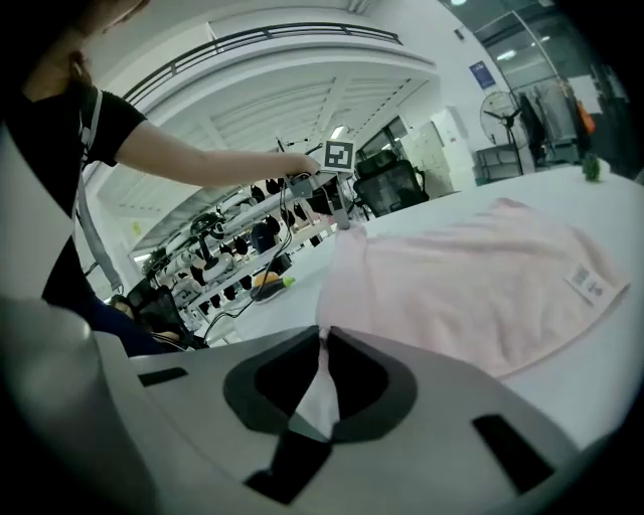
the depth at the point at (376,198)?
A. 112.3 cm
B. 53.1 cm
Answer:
A
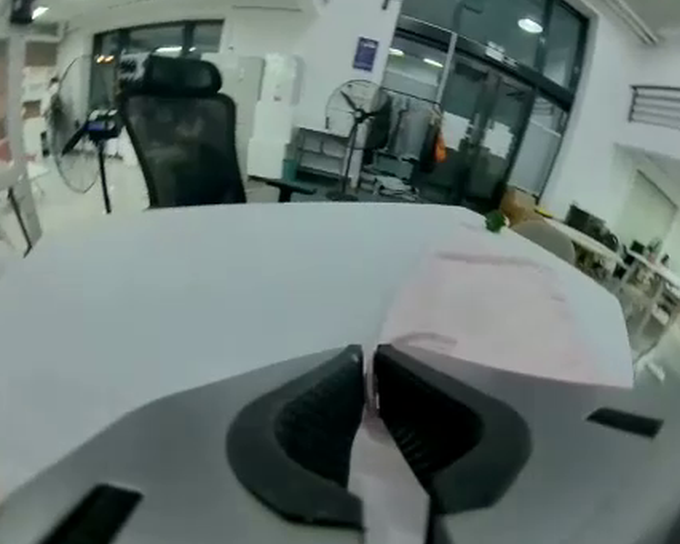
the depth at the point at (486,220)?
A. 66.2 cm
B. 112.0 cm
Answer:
A
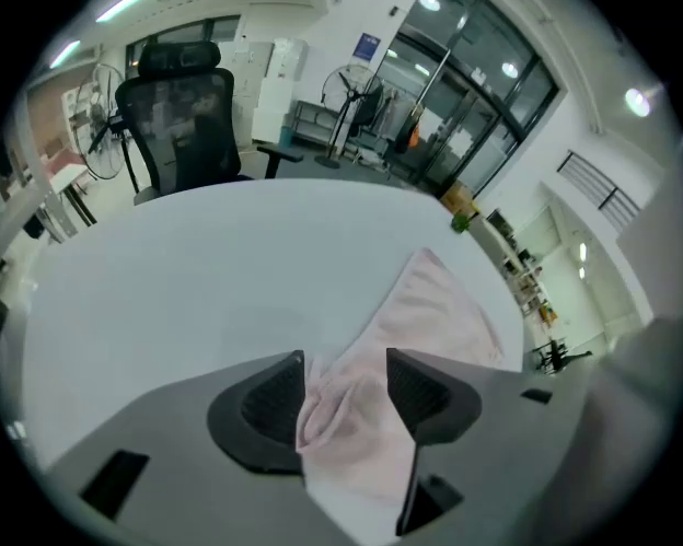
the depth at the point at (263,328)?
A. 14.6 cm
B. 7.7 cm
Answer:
A
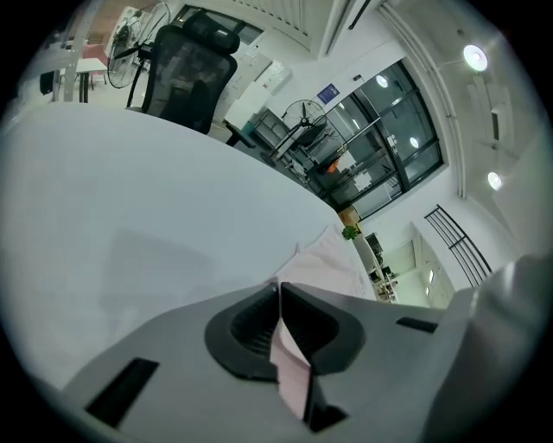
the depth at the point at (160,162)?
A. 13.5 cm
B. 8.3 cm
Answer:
A
